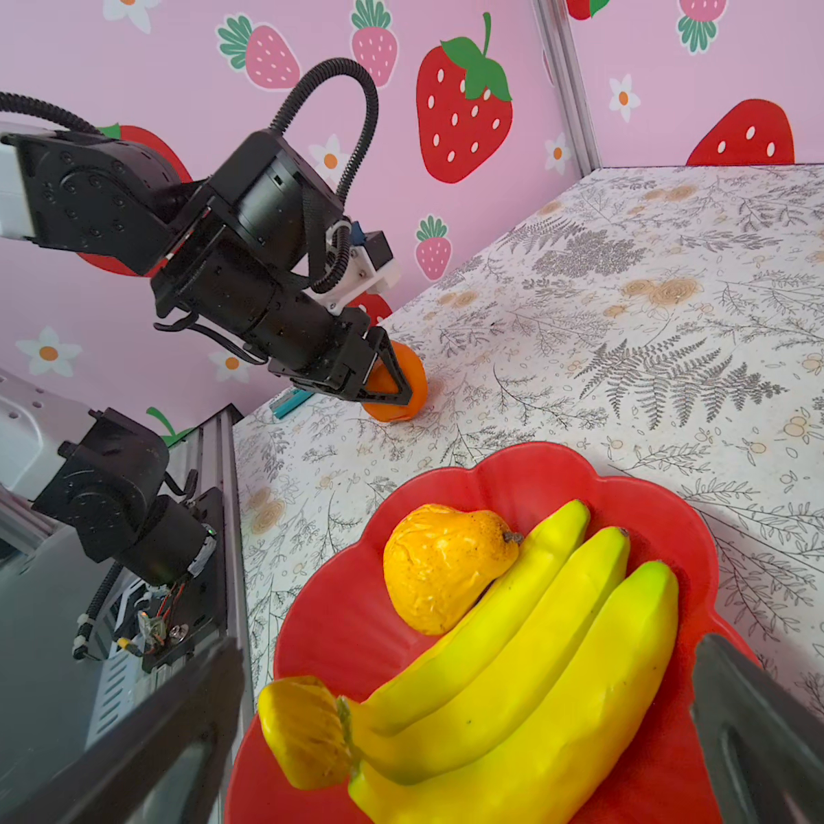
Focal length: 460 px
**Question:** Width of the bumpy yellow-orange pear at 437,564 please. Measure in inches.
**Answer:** Around 2.8 in, I'd say.

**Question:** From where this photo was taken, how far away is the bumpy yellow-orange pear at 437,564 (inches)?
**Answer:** Roughly 9.8 in.

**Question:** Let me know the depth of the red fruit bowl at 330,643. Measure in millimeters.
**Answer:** I'd say 281 mm.

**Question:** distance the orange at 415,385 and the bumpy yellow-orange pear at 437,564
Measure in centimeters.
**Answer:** Just about 22.6 cm.

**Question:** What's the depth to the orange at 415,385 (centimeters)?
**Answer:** 45.1 cm, roughly.

